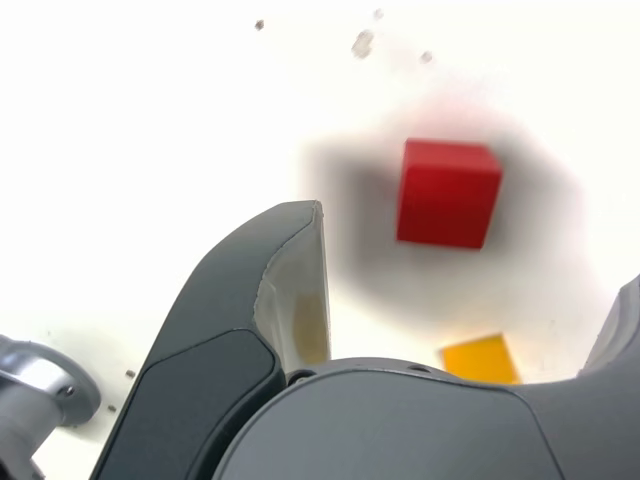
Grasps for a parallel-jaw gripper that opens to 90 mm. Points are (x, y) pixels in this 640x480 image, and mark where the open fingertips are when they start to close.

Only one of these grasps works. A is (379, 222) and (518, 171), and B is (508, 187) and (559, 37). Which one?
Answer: A

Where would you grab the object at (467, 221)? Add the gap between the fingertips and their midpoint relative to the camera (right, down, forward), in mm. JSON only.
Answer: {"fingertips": [[376, 179], [503, 189]], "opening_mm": 63, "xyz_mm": [62, -29, 199]}

